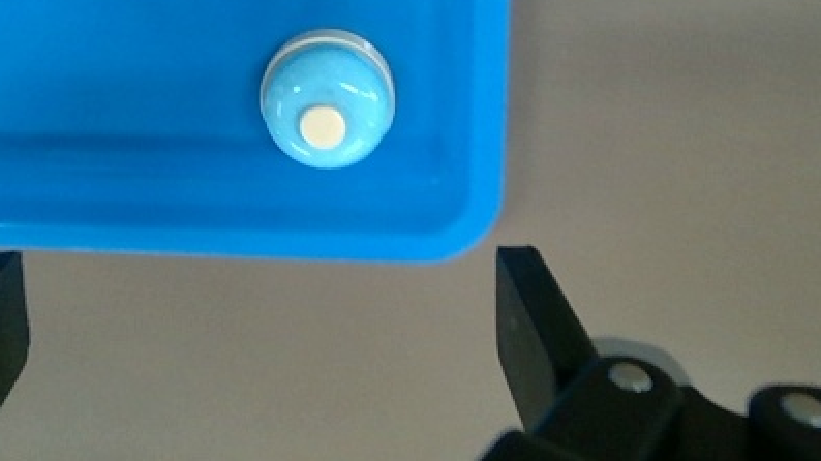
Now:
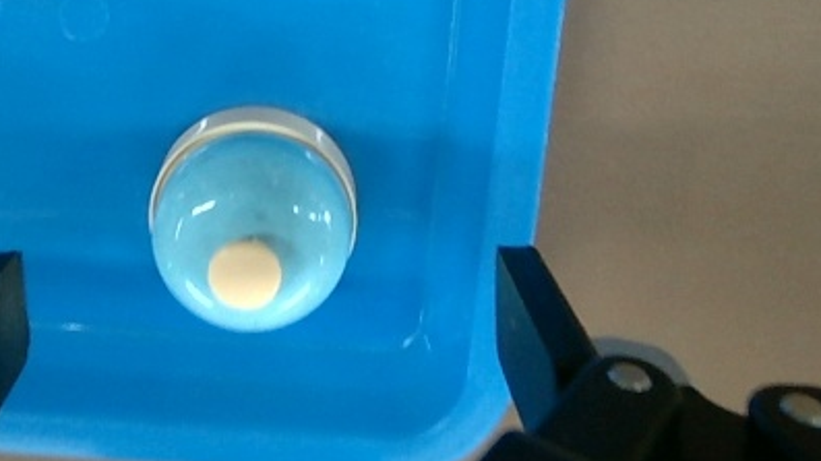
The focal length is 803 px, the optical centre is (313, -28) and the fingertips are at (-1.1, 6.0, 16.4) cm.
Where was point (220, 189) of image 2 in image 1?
[303, 79]
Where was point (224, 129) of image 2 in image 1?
[304, 42]
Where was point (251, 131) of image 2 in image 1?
[321, 43]
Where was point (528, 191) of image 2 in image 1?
[498, 77]
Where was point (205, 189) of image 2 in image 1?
[294, 79]
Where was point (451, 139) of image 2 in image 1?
[448, 42]
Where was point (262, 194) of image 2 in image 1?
[330, 81]
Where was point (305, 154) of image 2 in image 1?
[356, 55]
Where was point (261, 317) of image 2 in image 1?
[335, 156]
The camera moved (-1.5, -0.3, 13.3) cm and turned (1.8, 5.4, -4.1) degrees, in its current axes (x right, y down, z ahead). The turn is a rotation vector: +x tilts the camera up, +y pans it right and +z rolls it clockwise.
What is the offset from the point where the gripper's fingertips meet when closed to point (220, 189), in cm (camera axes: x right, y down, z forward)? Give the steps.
Same point in image 1: (303, 79)
Lens distortion: small
Without the rotation = (303, 79) rotated by (-1.8, -5.4, 4.1) degrees = (218, 102)
Parallax in y = 102 - 189 = -87 px
Pixels from centre = 102 - (-28) = 130 px
Depth = (focal length · move down - pixels from centre · move ahead) / parallax = (803 · (-0.3) - 130 · 13.3) / (-87) = (-240.9 - 1729) / (-87) = -1969.9 / (-87) = 22.6 cm
Right of the camera = (x - centre x) · depth / focal length = (220 - 313) · 22.6 / 803 = -2.6 cm
Down from the camera = (y - centre y) · depth / focal length = (189 - (-28)) · 22.6 / 803 = 6.1 cm
Offset = (right, down, depth) - fingertips = (-2.6, 6.1, 22.6) - (-1.1, 6.0, 16.4) = (-1.5, 0.1, 6.2) cm
Between the fingers? no
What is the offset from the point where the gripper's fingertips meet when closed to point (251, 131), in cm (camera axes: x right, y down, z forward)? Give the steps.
Same point in image 1: (321, 43)
Lens distortion: small
Without the rotation = (321, 43) rotated by (-1.8, -5.4, 4.1) degrees = (239, 66)
Parallax in y = 66 - 131 = -65 px
Pixels from centre = 66 - (-28) = 94 px
Depth = (focal length · move down - pixels from centre · move ahead) / parallax = (803 · (-0.3) - 94 · 13.3) / (-65) = (-240.9 - 1250.2) / (-65) = -1491.1 / (-65) = 22.9 cm
Right of the camera = (x - centre x) · depth / focal length = (251 - 313) · 22.9 / 803 = -1.8 cm
Down from the camera = (y - centre y) · depth / focal length = (131 - (-28)) · 22.9 / 803 = 4.5 cm
Offset = (right, down, depth) - fingertips = (-1.8, 4.5, 22.9) - (-1.1, 6.0, 16.4) = (-0.7, -1.5, 6.5) cm
Between the fingers? no
